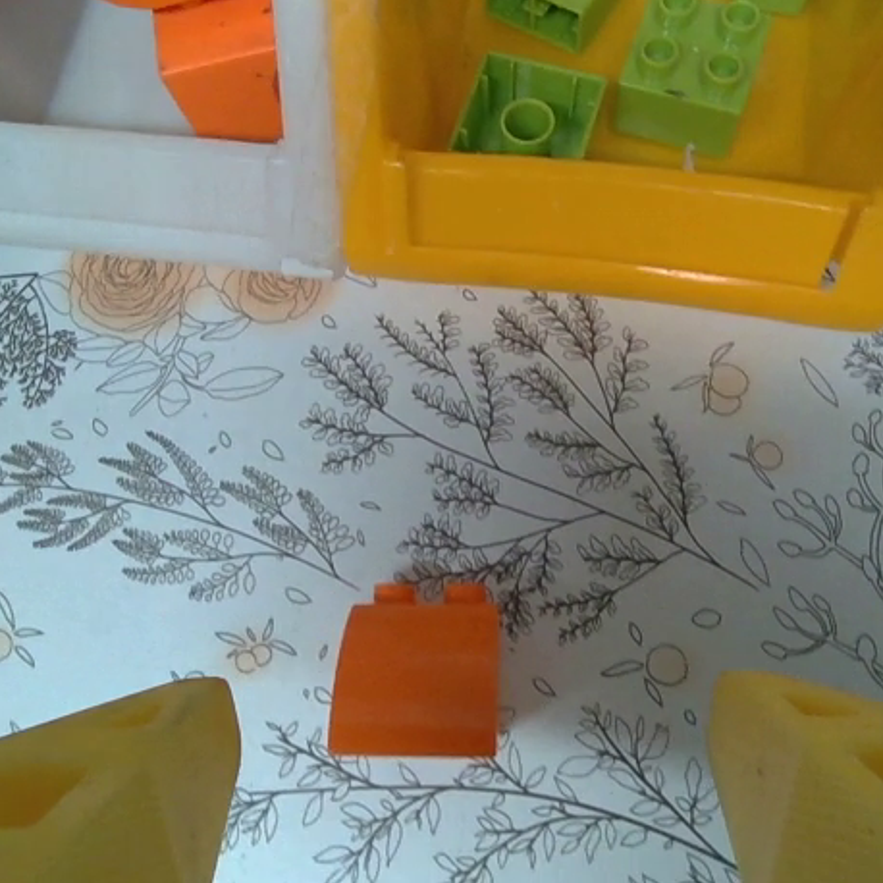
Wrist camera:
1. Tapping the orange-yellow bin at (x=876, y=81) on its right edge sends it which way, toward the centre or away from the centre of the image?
Toward the centre.
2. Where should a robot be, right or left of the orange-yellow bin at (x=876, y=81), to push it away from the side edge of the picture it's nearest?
Right.
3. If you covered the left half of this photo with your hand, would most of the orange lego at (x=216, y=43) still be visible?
No.
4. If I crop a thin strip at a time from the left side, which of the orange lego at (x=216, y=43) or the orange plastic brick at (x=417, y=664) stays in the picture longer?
The orange plastic brick.
